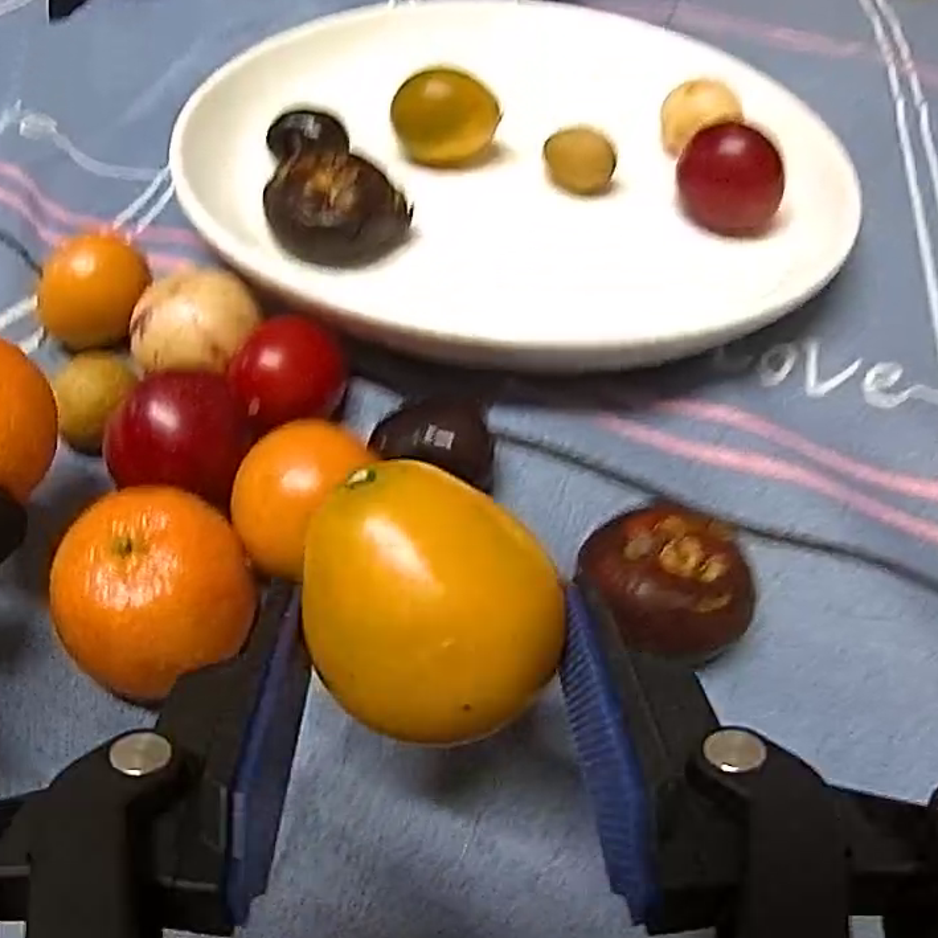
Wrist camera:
[request] Which side of the yellow-green round fruit at <447, 117> would I tap, left or right as seen in the image, to move it closer to the dark brown wrinkled fruit at <667, 570>?
[reply] left
[request] Which word wrongly describes where the yellow-green round fruit at <447, 117> is relative to the dark brown wrinkled fruit at <667, 570>, right or left?
[reply] right
[request] A rangefinder aimed at the dark brown wrinkled fruit at <667, 570> accidentally measured the yellow-green round fruit at <447, 117> instead. Is the resulting reading for the dark brown wrinkled fruit at <667, 570> too low or too high?
[reply] too high
[request] For the yellow-green round fruit at <447, 117> and the dark brown wrinkled fruit at <667, 570> to be equally far from the camera by moving only the dark brown wrinkled fruit at <667, 570>, should the dark brown wrinkled fruit at <667, 570> go toward the camera or away from the camera?
[reply] away from the camera
